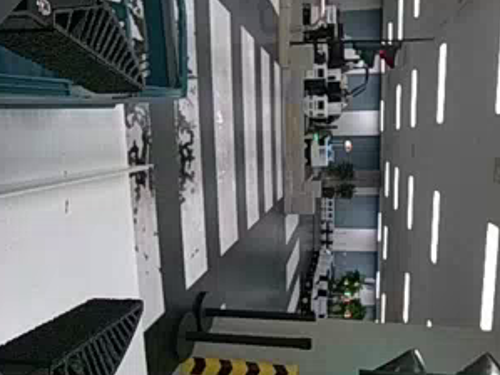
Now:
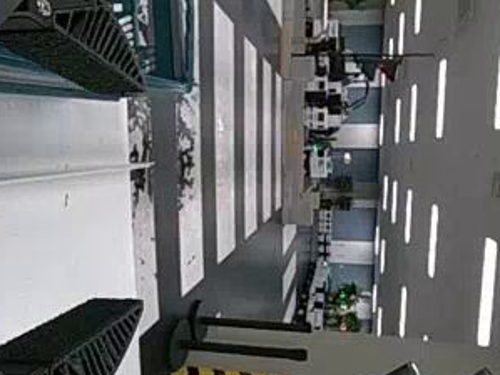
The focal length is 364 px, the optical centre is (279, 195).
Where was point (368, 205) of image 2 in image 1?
[370, 192]
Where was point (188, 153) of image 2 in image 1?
[188, 146]
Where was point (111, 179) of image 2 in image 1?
[110, 184]
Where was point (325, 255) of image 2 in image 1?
[327, 243]
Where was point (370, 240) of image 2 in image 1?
[372, 227]
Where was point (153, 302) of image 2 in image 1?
[158, 295]
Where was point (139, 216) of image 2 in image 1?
[141, 212]
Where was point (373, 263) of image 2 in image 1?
[376, 250]
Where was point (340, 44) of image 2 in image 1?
[338, 30]
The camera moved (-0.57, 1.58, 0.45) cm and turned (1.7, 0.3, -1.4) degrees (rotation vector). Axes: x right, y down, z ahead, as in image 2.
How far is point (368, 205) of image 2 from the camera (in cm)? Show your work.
Match in image 1: (370, 192)
Lens distortion: small
Corrected for the turn = (370, 192) rotated by (-1.7, -0.3, 1.4) degrees = (368, 205)
Disparity in x = 368 − 368 = 0 px, too small to triangulate
Depth by eye ≈ 1403.9 cm
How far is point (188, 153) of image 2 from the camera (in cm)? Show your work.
Match in image 1: (188, 146)
Lens distortion: small
Corrected for the turn = (188, 146) rotated by (-1.7, -0.3, 1.4) degrees = (187, 155)
Disparity in y = 155 − 153 = 2 px, too small to triangulate
Depth by eye ≈ 257.6 cm
